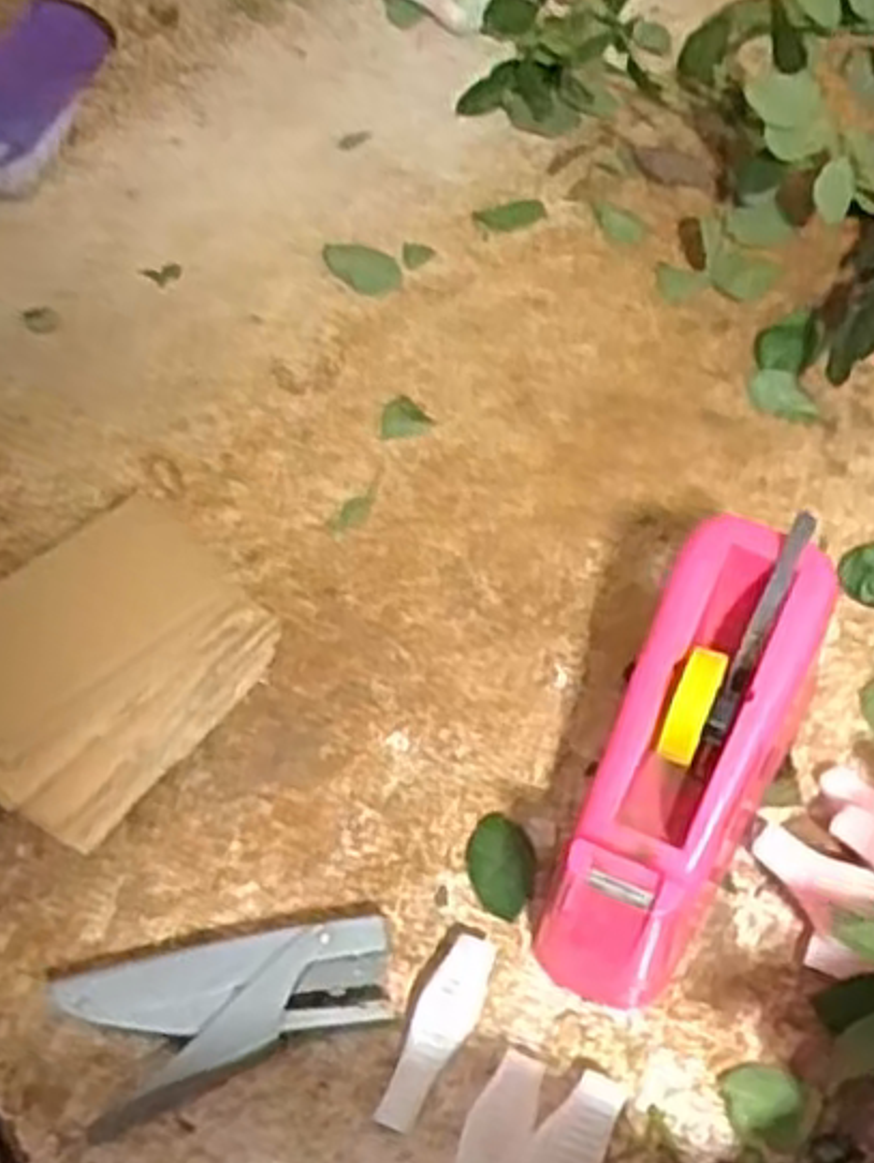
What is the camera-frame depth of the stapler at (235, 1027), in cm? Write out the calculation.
Opposite edges: (60, 1014), (387, 923)
Physical size across the line of sight ≈ 14.9 cm
Apparent size = √((387 − 60)² + (1014 − 923)²) = 339 px
Focal length ≈ 1350 px
Depth = focal length × physical size / apparent size = 1350 × 14.9 / 339 = 59.3 cm
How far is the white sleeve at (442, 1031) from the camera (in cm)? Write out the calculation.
Opposite edges: (473, 931), (404, 1132)
Physical size across the line of sight ≈ 9.4 cm
Apparent size = √((473 − 404)² + (1132 − 931)²) = 213 px
Depth = focal length × physical size / apparent size = 1350 × 9.4 / 213 = 59.6 cm
